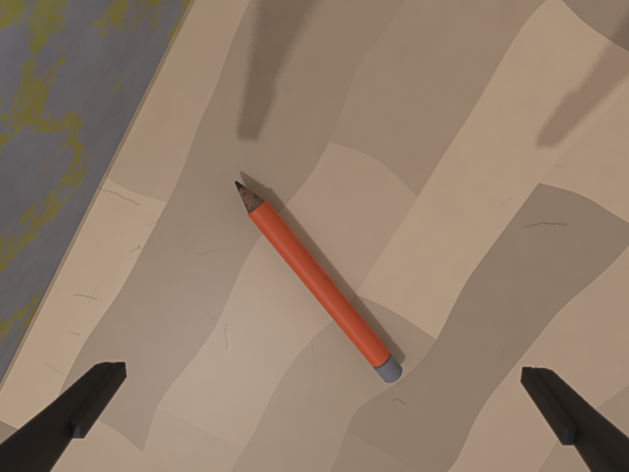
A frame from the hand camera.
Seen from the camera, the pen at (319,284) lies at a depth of 0.179 m.
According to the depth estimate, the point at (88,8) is 0.218 m from the camera.
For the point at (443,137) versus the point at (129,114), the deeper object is the point at (129,114).
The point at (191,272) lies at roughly 0.189 m from the camera.
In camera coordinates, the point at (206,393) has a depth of 0.202 m.
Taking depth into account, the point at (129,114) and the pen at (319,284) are 0.219 m apart.
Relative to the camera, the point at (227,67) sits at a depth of 0.169 m.
